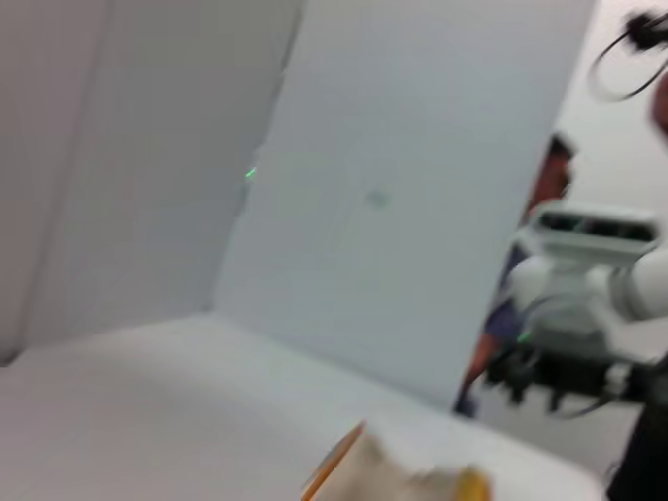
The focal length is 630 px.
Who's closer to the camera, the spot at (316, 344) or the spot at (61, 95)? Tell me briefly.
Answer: Looks like the spot at (61, 95).
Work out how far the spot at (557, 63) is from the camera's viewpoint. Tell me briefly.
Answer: I'd say 923 mm.
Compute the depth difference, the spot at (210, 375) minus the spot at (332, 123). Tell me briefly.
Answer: Approximately -198 mm.
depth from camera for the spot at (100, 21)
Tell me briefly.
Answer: Looks like 624 mm.
